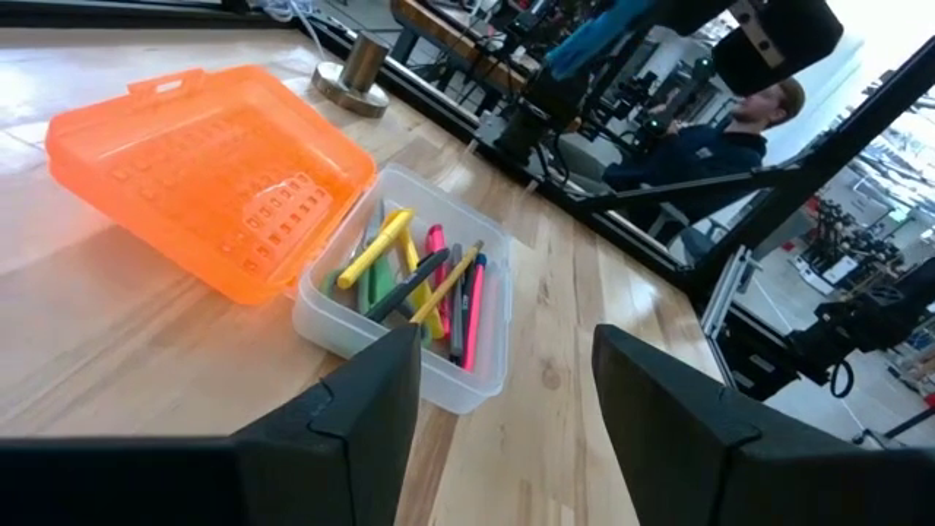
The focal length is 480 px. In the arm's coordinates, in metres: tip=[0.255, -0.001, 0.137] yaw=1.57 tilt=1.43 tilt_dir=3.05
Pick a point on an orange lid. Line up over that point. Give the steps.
Orange lid: at (206, 158)
Where the gripper would land: below the image
Offset right in the image ≈ -0.155 m
Offset up in the image ≈ 0.242 m
Image right, in the arm's axes = (cos(yaw), sin(yaw)) = (cos(1.57), sin(1.57)) = (0.001, 1.000)
Image up, in the arm's axes = (-sin(yaw), cos(yaw)) = (-1.000, 0.001)
Move = offset right × image right + offset up × image up = -0.155 × (0.001, 1.000) + 0.242 × (-1.000, 0.001) = (-0.242, -0.155) m
New position = tip + move = (0.255, -0.001) + (-0.242, -0.155) = (0.013, -0.156) m
Distance to move = √((-0.242)² + (-0.155)²) = 0.287 m
Lined up already (within 0.02 m)? 0.287 ≥ 0.02, so no
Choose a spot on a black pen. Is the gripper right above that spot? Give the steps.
Black pen: at (398, 294)
Where the gripper would land: below the image
Offset right in the image ≈ 0.002 m
Offset up in the image ≈ 0.179 m
Image right, in the arm's axes = (cos(yaw), sin(yaw)) = (cos(1.57), sin(1.57)) = (0.001, 1.000)
Image up, in the arm's axes = (-sin(yaw), cos(yaw)) = (-1.000, 0.001)
Move = offset right × image right + offset up × image up = 0.002 × (0.001, 1.000) + 0.179 × (-1.000, 0.001) = (-0.179, 0.002) m
New position = tip + move = (0.255, -0.001) + (-0.179, 0.002) = (0.076, 0.001) m
Distance to move = √((-0.179)² + 0.002²) = 0.179 m
Lined up (within 0.02 m)? 0.179 ≥ 0.02, so no
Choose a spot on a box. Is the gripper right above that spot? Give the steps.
Box: at (329, 323)
Where the gripper would land: below the image
Offset right in the image ≈ -0.031 m
Offset up in the image ≈ 0.119 m
Image right, in the arm's axes = (cos(yaw), sin(yaw)) = (cos(1.57), sin(1.57)) = (0.001, 1.000)
Image up, in the arm's axes = (-sin(yaw), cos(yaw)) = (-1.000, 0.001)
Move = offset right × image right + offset up × image up = -0.031 × (0.001, 1.000) + 0.119 × (-1.000, 0.001) = (-0.119, -0.031) m
New position = tip + move = (0.255, -0.001) + (-0.119, -0.031) = (0.136, -0.032) m
Distance to move = √((-0.119)² + (-0.031)²) = 0.123 m
Lined up (within 0.02 m)? 0.123 ≥ 0.02, so no
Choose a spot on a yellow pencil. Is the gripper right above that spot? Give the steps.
Yellow pencil: at (472, 253)
Where the gripper would land: below the image
Offset right in the image ≈ 0.057 m
Offset up in the image ≈ 0.282 m
Image right, in the arm's axes = (cos(yaw), sin(yaw)) = (cos(1.57), sin(1.57)) = (0.001, 1.000)
Image up, in the arm's axes = (-sin(yaw), cos(yaw)) = (-1.000, 0.001)
Move = offset right × image right + offset up × image up = 0.057 × (0.001, 1.000) + 0.282 × (-1.000, 0.001) = (-0.282, 0.057) m
New position = tip + move = (0.255, -0.001) + (-0.282, 0.057) = (-0.027, 0.056) m
Distance to move = √((-0.282)² + 0.057²) = 0.288 m
Lined up (within 0.02 m)? 0.288 ≥ 0.02, so no
